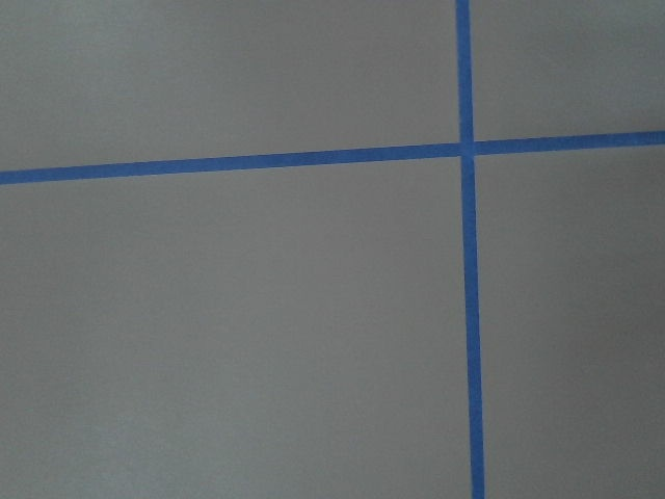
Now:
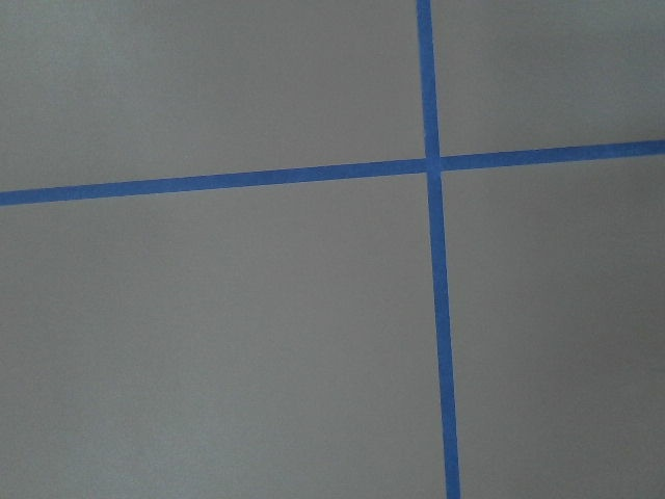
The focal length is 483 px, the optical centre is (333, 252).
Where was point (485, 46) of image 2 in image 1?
[519, 37]
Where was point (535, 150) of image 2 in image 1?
[564, 137]
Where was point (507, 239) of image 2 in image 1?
[535, 221]
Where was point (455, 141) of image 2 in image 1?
[489, 127]
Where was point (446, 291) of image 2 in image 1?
[476, 270]
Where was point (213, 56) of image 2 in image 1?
[259, 42]
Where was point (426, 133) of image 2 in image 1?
[461, 119]
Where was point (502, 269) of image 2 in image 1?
[530, 250]
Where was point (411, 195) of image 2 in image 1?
[446, 178]
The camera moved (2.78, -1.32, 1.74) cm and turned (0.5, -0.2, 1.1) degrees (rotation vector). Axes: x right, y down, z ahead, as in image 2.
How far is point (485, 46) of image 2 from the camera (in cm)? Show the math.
In image 1: (519, 37)
Lens distortion: small
Corrected for the turn = (519, 37) rotated by (-0.5, 0.2, -1.1) degrees = (516, 38)
Disparity in x = 516 − 485 = 31 px
Pixels from centre = 516 − 333 = 183 px
Depth = (focal length × move right − pixels from centre × move ahead) / disparity = (483 × 2.78 − 183 × 1.74) / 31 = (1342.74 − 318.42) / 31 = 1024.32 / 31 = 33.0 cm
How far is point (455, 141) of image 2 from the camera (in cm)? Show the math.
In image 1: (489, 127)
Lens distortion: small
Corrected for the turn = (489, 127) rotated by (-0.5, 0.2, -1.1) degrees = (488, 128)
Disparity in x = 488 − 455 = 33 px
Pixels from centre = 488 − 333 = 155 px
Depth = (focal length × move right − pixels from centre × move ahead) / disparity = (483 × 2.78 − 155 × 1.74) / 33 = (1342.74 − 269.7) / 33 = 1073.04 / 33 = 32.5 cm
